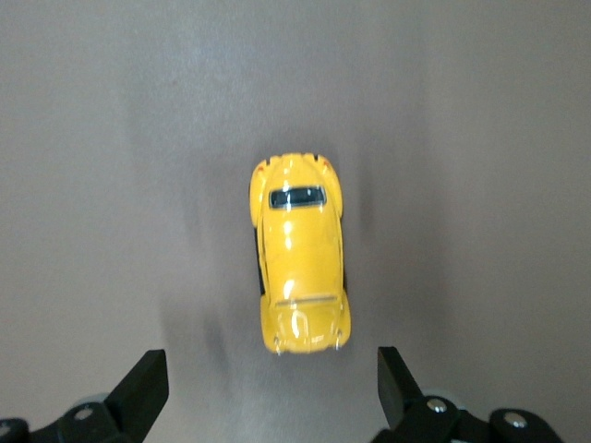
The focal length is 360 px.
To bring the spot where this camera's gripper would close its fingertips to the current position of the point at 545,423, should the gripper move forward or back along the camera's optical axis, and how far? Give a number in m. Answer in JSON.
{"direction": "back", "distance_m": 0.068}

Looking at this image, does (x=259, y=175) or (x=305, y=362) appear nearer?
(x=259, y=175)

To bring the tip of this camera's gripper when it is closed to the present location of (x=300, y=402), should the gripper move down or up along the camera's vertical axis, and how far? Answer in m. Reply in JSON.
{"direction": "down", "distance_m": 0.049}

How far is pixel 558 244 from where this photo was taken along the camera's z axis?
0.209 meters

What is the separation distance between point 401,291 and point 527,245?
0.260 ft

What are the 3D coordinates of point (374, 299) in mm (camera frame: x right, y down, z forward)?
(45, 45, 208)

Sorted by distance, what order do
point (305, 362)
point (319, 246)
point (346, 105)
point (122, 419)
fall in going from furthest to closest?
point (305, 362), point (346, 105), point (319, 246), point (122, 419)

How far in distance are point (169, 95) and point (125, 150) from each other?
0.123ft

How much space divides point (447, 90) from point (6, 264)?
0.257m

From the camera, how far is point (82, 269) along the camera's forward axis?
0.640 ft

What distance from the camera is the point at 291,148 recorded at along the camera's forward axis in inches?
7.60

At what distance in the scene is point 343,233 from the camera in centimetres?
20.2

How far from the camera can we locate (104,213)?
191 millimetres

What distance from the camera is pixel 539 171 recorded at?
0.202 metres

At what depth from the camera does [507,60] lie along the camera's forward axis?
19.2cm

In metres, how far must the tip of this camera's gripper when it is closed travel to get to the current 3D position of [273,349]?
0.027

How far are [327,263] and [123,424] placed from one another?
0.331 ft

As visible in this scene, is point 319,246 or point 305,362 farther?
point 305,362

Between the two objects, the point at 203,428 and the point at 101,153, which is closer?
the point at 101,153

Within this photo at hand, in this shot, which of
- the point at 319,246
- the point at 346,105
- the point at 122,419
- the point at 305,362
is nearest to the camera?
the point at 122,419

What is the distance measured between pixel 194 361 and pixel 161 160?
116 millimetres

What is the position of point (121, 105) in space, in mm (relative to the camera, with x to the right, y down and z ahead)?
(-91, -61, 184)

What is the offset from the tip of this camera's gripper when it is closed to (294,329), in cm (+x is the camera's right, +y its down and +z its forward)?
(0.9, -0.5, 1.8)

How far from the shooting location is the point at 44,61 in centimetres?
17.9

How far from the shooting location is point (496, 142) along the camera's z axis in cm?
19.8

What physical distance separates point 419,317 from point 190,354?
13.6cm

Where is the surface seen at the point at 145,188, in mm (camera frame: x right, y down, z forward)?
(-82, -18, 191)
